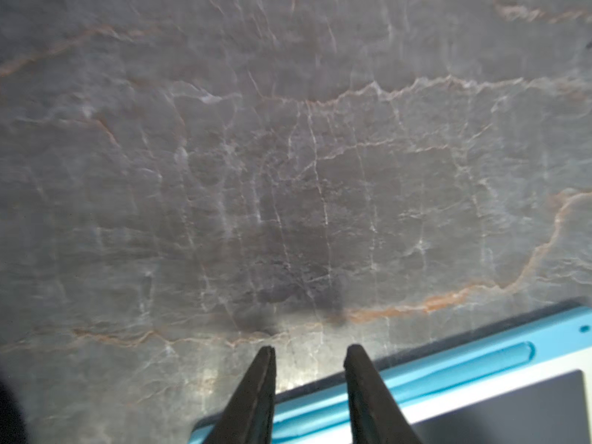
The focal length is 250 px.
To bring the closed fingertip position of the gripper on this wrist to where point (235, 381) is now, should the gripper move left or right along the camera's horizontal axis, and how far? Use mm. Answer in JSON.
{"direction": "left", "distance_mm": 30}

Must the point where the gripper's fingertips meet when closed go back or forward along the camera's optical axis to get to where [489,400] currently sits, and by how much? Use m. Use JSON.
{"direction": "forward", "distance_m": 0.021}

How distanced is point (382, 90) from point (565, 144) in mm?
83

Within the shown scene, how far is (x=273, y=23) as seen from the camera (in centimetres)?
9.2

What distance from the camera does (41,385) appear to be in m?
0.108

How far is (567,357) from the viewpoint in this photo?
0.113 meters

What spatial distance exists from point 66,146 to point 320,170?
0.096m

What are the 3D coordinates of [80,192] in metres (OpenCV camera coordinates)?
(-0.082, -0.011, 0.098)

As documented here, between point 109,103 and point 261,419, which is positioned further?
point 109,103

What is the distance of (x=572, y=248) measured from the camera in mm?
108

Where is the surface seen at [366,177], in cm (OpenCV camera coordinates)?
(2.9, -1.7, 10.0)

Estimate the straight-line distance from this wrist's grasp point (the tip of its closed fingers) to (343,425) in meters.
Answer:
0.041

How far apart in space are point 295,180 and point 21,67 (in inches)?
4.12

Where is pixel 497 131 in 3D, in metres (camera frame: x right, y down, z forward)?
(0.083, -0.035, 0.099)

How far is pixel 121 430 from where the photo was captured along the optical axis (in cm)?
11.3

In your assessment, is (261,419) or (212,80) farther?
(212,80)

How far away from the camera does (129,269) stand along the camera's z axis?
10.3 cm

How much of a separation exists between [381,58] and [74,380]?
0.176 m

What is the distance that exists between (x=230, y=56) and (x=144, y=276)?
0.088 m

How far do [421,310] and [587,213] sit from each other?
0.084m

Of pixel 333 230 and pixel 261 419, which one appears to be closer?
pixel 261 419

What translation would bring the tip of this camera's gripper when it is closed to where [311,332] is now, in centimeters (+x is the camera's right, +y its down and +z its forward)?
(0.3, -0.4, 1.3)

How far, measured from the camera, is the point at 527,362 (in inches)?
4.41

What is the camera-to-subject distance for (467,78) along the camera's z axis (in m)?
0.096

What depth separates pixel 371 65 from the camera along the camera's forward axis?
9.4cm
